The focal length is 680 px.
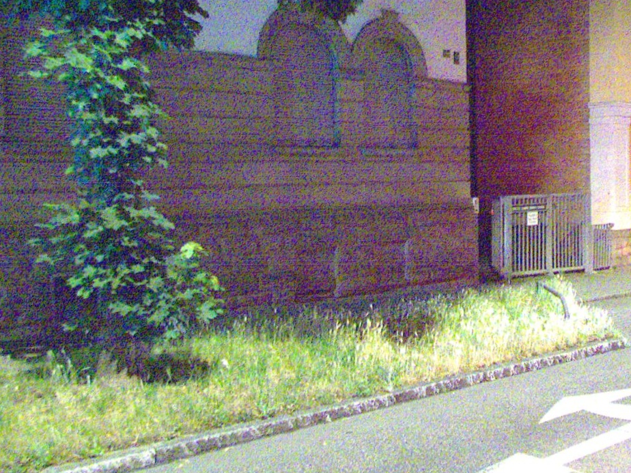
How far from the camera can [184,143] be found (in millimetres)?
8227

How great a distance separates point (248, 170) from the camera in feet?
28.9

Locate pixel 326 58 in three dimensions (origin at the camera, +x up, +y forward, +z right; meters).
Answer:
(2.47, 9.64, 0.18)

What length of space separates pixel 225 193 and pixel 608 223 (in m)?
9.40

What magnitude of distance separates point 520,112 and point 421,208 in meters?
6.91

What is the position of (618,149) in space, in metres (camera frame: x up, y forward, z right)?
(1.81, 14.12, 6.54)

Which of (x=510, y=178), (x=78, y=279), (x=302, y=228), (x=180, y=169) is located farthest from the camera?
(x=510, y=178)

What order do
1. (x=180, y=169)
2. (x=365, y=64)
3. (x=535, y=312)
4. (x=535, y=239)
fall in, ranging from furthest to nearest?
1. (x=535, y=239)
2. (x=365, y=64)
3. (x=180, y=169)
4. (x=535, y=312)

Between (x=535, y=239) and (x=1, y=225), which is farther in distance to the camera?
(x=535, y=239)

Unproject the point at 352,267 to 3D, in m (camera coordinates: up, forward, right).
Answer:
(-0.43, 9.81, 0.55)

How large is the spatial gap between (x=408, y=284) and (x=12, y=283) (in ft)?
18.7

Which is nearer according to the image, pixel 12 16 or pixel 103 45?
pixel 103 45

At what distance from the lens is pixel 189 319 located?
8172mm

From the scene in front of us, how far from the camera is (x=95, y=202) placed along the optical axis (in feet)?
16.0

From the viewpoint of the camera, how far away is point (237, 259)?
8.68 meters

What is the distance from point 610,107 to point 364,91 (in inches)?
278

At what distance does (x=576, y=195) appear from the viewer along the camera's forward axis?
14.9 metres

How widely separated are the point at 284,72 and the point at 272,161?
1.23 metres

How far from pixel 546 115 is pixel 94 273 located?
1301 cm

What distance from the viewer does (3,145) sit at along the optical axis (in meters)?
7.04

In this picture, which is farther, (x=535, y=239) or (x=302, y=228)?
(x=535, y=239)

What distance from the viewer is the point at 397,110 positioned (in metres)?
10.5

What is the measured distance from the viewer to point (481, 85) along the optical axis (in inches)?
667
